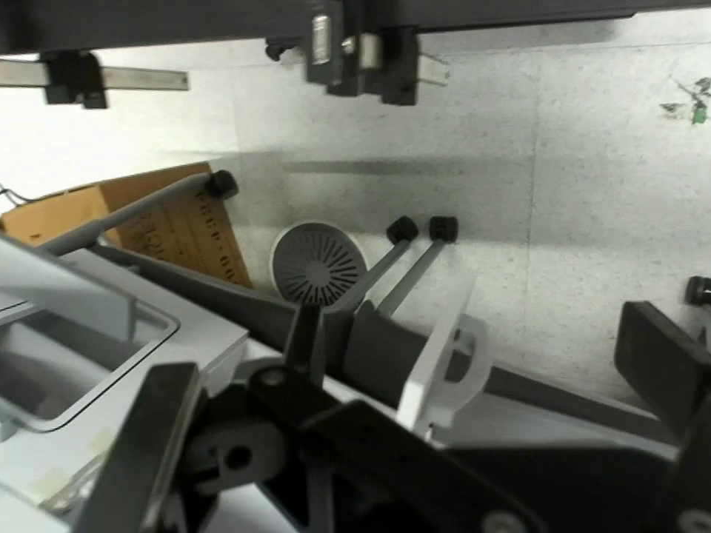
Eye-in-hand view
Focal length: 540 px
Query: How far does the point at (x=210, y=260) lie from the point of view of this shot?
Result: Around 118.7 centimetres
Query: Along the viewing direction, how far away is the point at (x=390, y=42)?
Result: Around 28.5 centimetres
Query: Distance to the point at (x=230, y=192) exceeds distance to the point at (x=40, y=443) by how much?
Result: Around 79.1 centimetres
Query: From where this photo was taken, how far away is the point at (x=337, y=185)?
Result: Around 115.7 centimetres
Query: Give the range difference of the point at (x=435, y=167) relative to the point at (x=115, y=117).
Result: Around -24.4 centimetres
